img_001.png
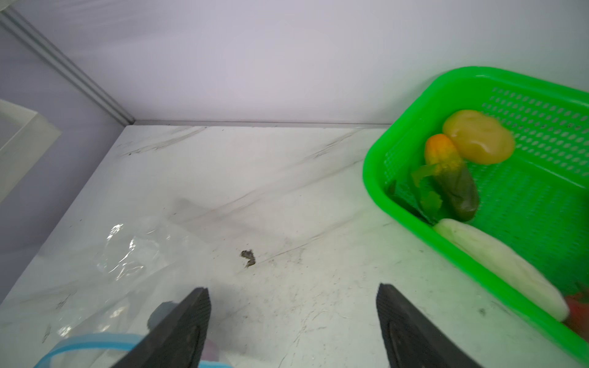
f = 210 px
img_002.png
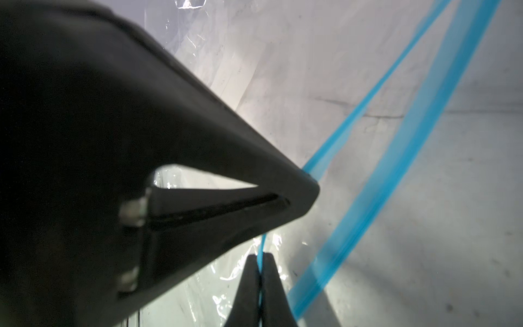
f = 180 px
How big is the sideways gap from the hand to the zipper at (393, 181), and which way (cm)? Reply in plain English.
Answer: The left-right offset of the zipper at (393, 181) with respect to the end effector is 6.4 centimeters to the right.
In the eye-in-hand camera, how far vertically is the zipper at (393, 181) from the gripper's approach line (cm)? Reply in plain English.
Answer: To line the gripper up with the zipper at (393, 181) in its own frame, it must move 4.0 centimeters up.
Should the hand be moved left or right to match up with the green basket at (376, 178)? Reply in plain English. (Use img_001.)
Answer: To reach the green basket at (376, 178), the hand has to go right.
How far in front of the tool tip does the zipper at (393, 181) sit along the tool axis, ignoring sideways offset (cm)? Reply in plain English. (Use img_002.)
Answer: For the fingertips to be even with the zipper at (393, 181), the arm must advance 0.9 centimeters.
